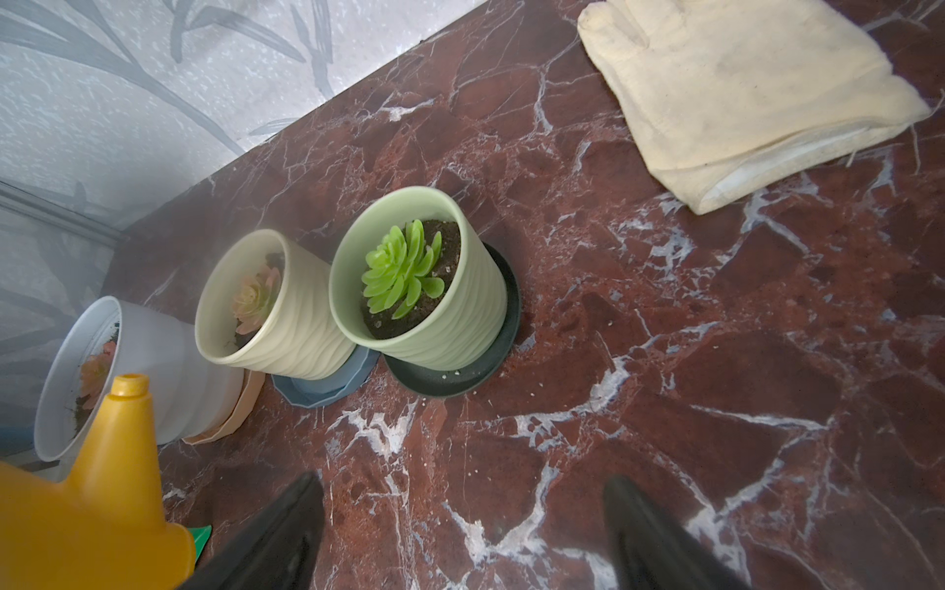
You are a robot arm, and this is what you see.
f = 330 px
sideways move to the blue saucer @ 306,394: 15.3 cm to the left
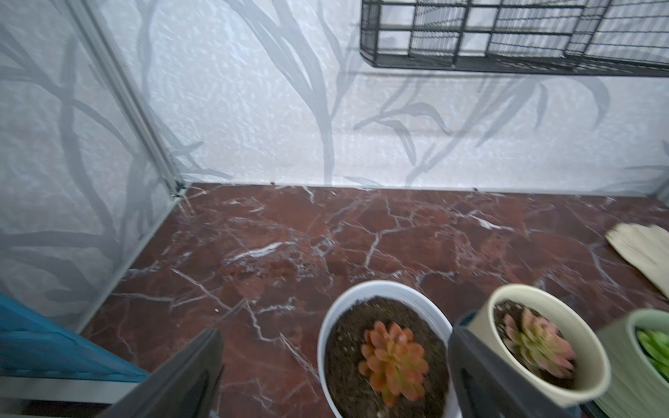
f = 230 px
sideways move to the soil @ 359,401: 2.2 cm to the right
